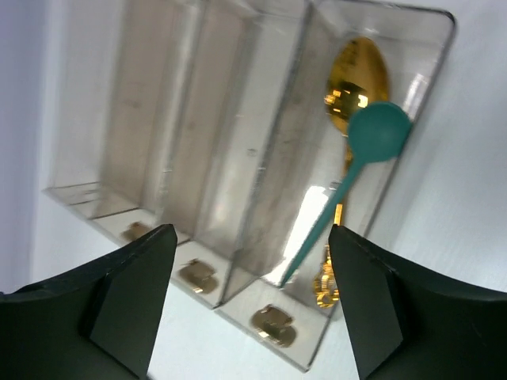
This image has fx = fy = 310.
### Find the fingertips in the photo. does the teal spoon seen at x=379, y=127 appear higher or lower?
In the photo, the teal spoon seen at x=379, y=127 appears higher than the fingertips.

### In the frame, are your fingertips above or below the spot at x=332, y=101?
The fingertips appear below the spot at x=332, y=101 in the frame.

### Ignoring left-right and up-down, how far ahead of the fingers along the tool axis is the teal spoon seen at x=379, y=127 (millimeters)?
The teal spoon seen at x=379, y=127 is 84 millimeters ahead.

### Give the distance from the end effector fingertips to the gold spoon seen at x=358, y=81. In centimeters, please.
That's about 12.1 centimeters.

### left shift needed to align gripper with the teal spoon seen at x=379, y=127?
no

